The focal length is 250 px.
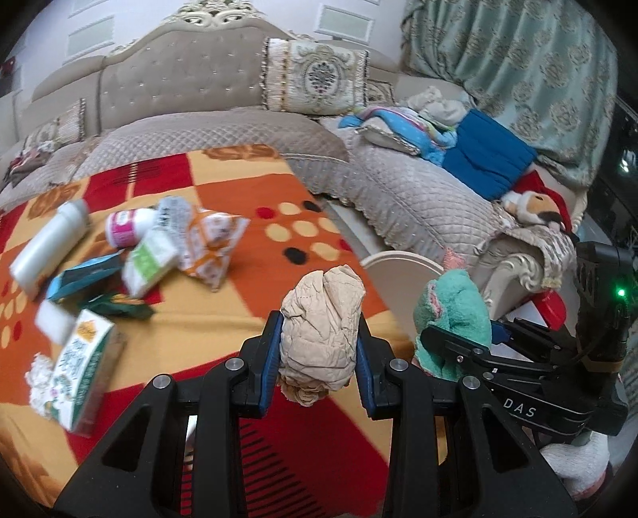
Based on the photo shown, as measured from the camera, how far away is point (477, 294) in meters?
0.156

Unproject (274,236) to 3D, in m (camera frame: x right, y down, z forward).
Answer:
(-0.056, -0.033, 0.331)

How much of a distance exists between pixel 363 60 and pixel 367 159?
0.878 meters

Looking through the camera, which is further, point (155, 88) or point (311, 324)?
point (155, 88)

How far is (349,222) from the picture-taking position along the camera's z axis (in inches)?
49.05

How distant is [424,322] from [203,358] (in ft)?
0.634

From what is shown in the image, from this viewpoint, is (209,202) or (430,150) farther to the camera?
(430,150)

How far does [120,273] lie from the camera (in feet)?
0.727

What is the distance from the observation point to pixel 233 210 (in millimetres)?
358

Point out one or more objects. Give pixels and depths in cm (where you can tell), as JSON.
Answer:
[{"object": "white bottle", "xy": [48, 246]}, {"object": "patterned blanket", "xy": [247, 318], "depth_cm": 23.0}, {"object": "pink-labelled bottle", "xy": [127, 229], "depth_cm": 24.5}, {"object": "carton", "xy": [83, 362]}, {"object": "orange packet", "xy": [211, 246], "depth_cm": 23.0}, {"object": "grey quilted sofa", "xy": [418, 199], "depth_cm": 84.4}]

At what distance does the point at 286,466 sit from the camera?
0.146 metres

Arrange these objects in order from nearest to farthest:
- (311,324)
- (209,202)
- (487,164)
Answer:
(311,324) → (209,202) → (487,164)

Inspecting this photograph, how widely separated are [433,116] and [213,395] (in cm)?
142.6

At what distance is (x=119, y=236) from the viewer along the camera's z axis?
24.3cm

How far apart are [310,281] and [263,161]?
1.496ft

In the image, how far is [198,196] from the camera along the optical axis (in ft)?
1.220

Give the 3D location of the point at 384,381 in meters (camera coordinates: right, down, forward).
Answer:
(0.023, 0.040, 0.073)

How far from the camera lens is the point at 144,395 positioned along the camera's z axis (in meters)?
0.054
